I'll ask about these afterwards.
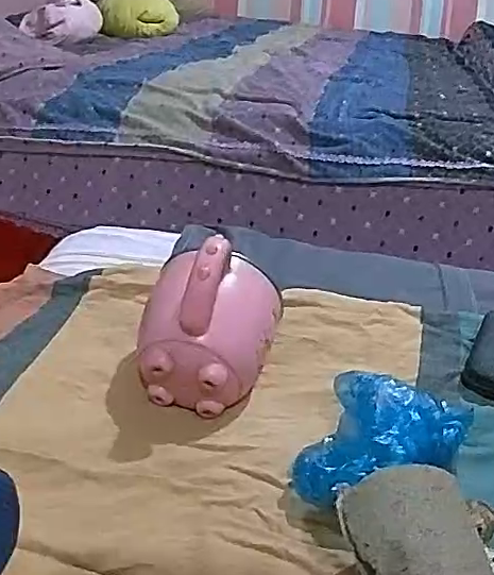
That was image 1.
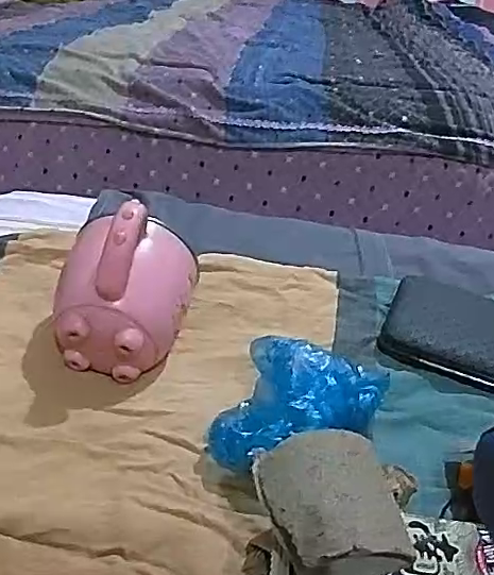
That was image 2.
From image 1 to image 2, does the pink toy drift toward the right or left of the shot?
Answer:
left
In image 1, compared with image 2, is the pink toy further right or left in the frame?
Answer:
right
